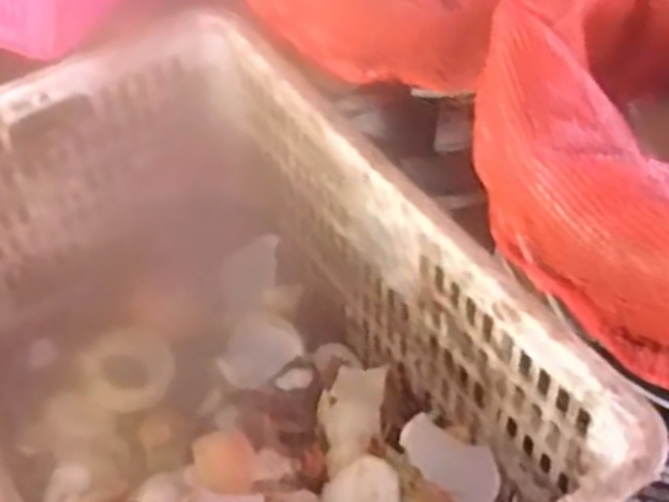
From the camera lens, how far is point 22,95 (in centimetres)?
79.2

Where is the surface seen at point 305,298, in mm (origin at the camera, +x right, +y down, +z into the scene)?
(-28, 42, 888)

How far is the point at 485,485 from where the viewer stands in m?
0.748

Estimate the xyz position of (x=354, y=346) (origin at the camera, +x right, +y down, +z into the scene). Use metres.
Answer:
(0.015, 0.083, 0.869)

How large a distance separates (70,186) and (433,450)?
15.49 inches

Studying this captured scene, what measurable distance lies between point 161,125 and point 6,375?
11.29 inches

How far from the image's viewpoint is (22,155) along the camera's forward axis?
822 millimetres

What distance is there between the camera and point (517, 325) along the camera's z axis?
2.098 feet

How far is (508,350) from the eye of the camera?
66.6 cm

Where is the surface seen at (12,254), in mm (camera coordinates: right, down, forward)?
(-299, 3, 876)

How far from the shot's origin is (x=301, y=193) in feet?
2.792

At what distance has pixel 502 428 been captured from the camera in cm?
73.1

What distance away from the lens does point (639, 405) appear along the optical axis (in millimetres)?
585

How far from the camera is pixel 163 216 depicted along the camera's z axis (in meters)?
0.937
